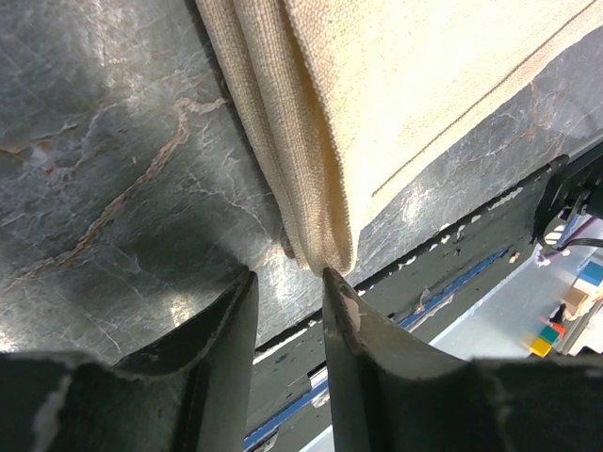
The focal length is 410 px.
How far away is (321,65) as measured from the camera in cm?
10.3

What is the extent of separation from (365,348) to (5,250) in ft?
0.269

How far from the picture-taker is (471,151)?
21.8cm

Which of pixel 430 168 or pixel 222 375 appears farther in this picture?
pixel 430 168

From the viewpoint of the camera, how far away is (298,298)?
0.586 feet

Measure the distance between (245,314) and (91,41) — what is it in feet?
0.248

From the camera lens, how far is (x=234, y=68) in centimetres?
10.1

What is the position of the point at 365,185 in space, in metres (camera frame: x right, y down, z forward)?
(0.021, -0.013, 0.137)

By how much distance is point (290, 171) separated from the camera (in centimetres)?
12.0

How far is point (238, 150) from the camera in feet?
0.389

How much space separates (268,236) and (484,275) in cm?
25.2

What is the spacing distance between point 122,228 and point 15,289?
0.093ft

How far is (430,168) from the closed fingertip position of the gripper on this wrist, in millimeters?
95

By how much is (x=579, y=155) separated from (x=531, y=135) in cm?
13.8

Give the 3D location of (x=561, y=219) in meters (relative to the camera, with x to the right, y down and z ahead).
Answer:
(0.235, -0.006, 0.372)

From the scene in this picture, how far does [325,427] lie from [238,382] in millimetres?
197

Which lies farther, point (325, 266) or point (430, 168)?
point (430, 168)

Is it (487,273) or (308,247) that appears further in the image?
(487,273)

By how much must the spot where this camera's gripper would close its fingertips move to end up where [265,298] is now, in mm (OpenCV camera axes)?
(-9, 10, 13)

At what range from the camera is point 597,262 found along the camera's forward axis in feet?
2.334

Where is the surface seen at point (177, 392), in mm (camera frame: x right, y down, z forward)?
(-15, 20, 50)

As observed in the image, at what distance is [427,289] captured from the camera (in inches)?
10.76

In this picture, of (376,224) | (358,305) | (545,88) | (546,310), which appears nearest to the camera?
(358,305)

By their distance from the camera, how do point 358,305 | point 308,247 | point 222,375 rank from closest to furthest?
point 222,375, point 358,305, point 308,247

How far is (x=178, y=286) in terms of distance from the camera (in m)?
0.129

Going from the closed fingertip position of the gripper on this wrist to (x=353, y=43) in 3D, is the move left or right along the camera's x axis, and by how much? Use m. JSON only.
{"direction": "right", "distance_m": 0.020}

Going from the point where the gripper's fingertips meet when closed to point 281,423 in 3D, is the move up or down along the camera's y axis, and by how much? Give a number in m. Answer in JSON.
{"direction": "down", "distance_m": 0.088}
